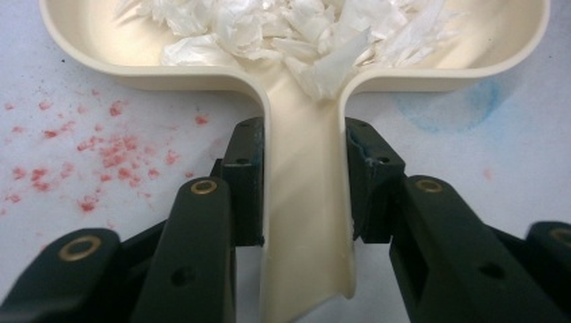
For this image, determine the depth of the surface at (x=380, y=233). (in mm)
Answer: Around 78 mm.
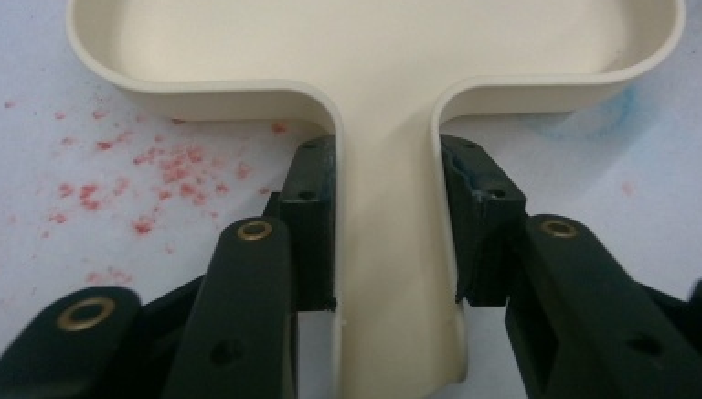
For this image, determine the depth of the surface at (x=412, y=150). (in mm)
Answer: Around 110 mm.
